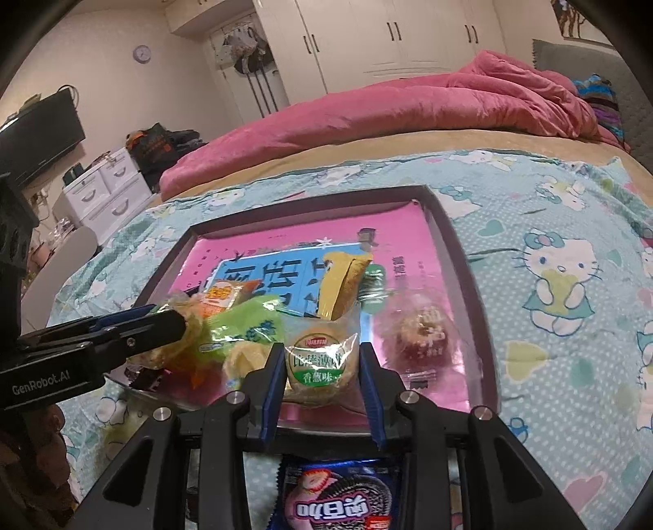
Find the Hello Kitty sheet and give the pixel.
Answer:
[571, 326]

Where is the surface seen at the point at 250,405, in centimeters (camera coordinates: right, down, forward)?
(-2.5, 4.1, 7.6)

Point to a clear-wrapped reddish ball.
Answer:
(416, 330)

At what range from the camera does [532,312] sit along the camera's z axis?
0.137 m

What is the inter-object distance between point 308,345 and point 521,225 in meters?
0.234

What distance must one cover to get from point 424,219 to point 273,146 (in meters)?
0.443

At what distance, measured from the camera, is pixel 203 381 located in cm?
15.6

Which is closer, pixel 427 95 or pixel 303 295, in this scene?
pixel 303 295

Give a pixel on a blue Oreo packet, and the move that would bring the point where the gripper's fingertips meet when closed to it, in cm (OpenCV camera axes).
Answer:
(339, 497), offset (0.6, 6.2, -4.4)

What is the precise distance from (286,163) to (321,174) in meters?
0.134

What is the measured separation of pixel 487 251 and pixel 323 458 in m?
0.203

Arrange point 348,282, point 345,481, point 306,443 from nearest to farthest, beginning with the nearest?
point 345,481, point 306,443, point 348,282

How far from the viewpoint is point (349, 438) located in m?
0.111

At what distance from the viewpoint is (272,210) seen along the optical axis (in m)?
0.282

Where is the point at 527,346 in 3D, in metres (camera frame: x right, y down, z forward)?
(0.136, 0.041, 0.123)

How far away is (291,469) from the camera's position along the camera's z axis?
0.099 meters

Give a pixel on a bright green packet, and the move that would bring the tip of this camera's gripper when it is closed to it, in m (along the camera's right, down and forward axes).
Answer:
[245, 326], offset (-0.055, -0.008, 0.035)

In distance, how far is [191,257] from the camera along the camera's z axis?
0.294 m

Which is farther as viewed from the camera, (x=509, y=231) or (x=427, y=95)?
(x=427, y=95)

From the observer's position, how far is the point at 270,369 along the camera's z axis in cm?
9.7

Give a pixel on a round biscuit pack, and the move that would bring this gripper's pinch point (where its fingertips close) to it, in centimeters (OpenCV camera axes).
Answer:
(320, 359), offset (-0.3, -0.4, -2.3)

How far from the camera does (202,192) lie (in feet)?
1.675
